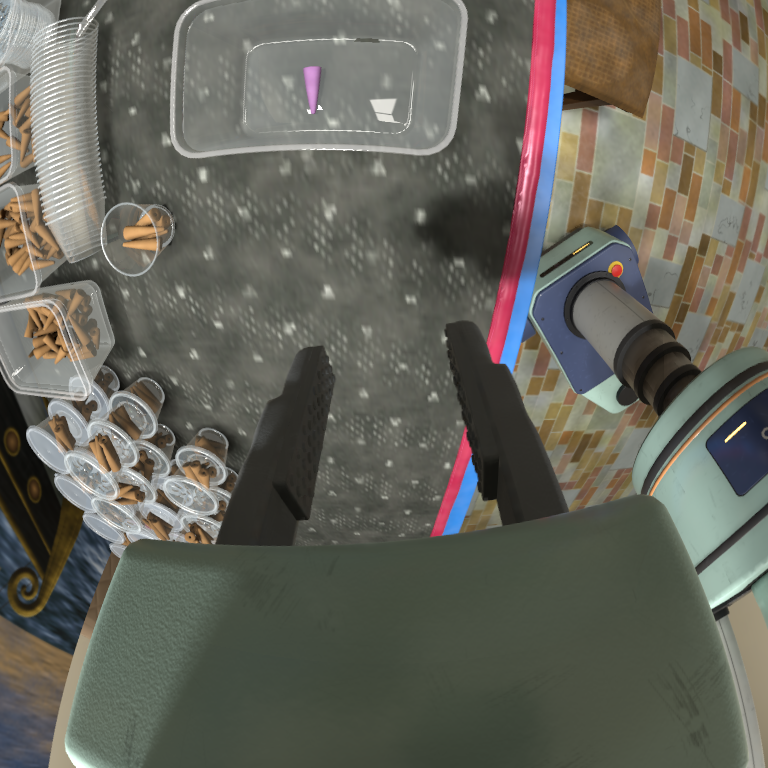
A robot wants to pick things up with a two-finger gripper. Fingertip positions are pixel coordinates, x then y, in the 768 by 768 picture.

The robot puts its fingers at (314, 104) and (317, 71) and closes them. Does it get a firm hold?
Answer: No

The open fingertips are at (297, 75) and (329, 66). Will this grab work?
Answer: Yes

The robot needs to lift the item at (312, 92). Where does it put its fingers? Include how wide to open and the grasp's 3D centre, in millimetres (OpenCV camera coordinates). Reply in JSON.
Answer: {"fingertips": [[294, 95], [336, 87]], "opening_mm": 33, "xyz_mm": [-52, -223, 204]}

